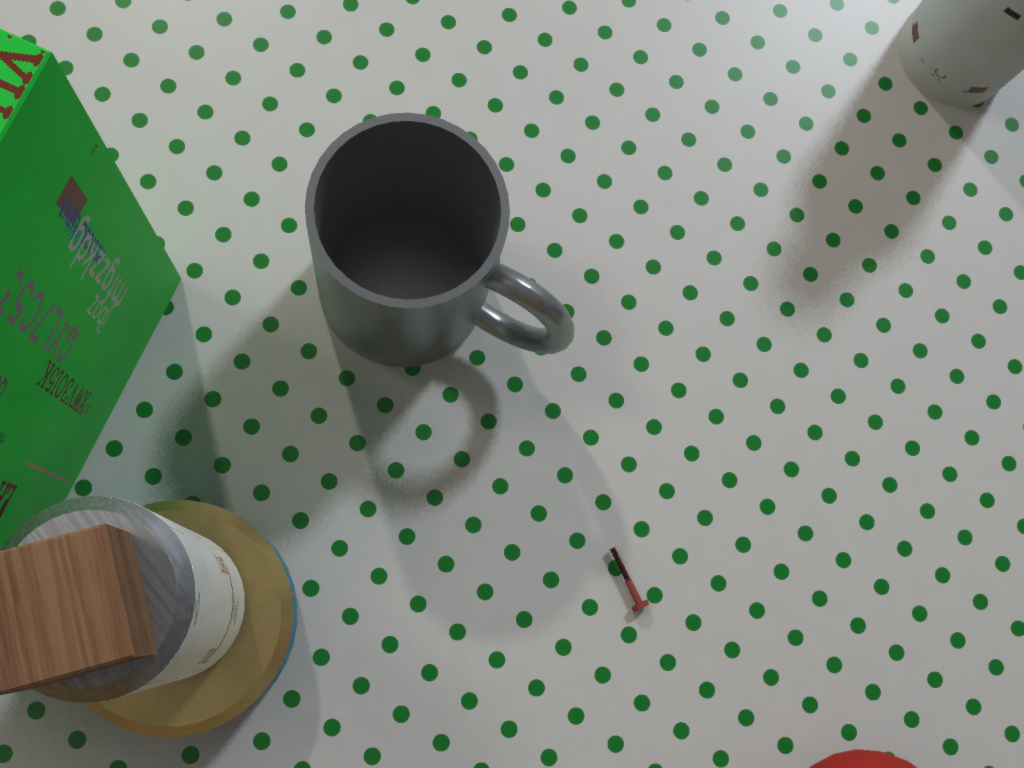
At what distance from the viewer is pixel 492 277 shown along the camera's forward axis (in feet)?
1.433

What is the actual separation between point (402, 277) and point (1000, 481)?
0.266m

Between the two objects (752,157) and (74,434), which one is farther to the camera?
(752,157)

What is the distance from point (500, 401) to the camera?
0.515 metres

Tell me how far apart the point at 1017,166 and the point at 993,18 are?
0.088 meters

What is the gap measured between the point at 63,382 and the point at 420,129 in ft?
0.489

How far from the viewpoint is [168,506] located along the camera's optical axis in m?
0.461

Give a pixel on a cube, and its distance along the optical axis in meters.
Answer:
(71, 608), 0.290 meters

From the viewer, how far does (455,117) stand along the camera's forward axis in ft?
1.759

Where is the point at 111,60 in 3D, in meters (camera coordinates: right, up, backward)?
(-0.167, 0.135, -0.525)

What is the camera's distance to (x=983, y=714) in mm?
512

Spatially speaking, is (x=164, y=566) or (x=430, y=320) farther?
(x=430, y=320)

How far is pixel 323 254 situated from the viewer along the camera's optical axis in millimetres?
418

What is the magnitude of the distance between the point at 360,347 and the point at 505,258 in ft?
0.247

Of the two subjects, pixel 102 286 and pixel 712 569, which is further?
pixel 712 569

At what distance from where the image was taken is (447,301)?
420mm

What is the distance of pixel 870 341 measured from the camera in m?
0.537

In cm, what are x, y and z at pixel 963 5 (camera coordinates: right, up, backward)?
(18.1, 15.2, -50.5)
